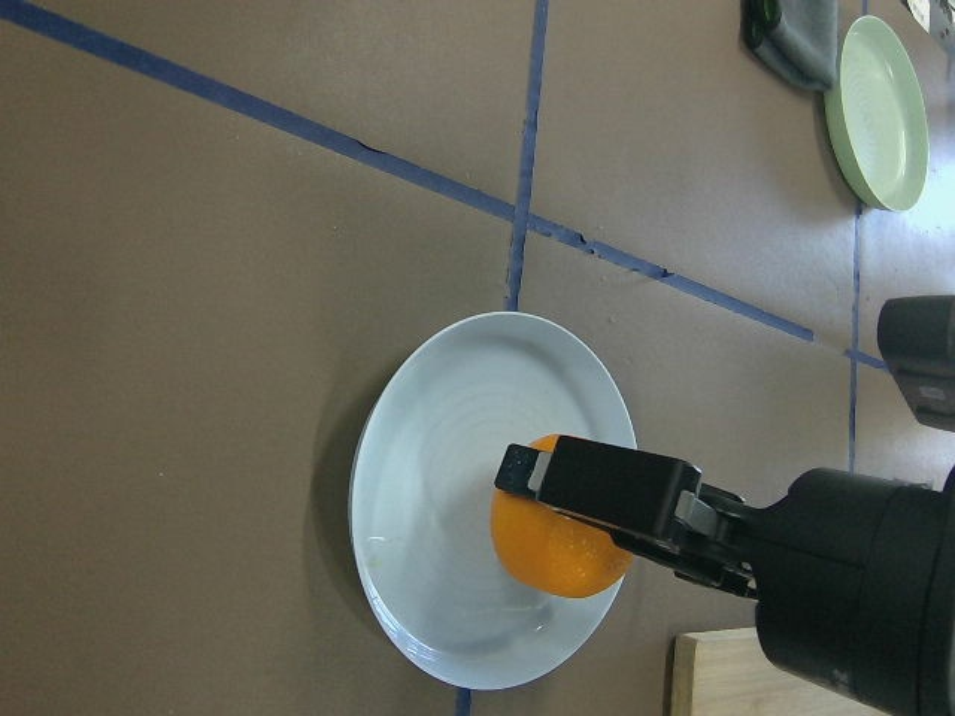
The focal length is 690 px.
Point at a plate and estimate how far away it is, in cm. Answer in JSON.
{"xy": [433, 478], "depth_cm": 34.5}
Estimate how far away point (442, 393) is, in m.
0.351
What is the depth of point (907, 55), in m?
0.698
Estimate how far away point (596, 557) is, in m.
0.299
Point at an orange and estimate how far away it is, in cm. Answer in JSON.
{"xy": [560, 564], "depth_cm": 29.9}
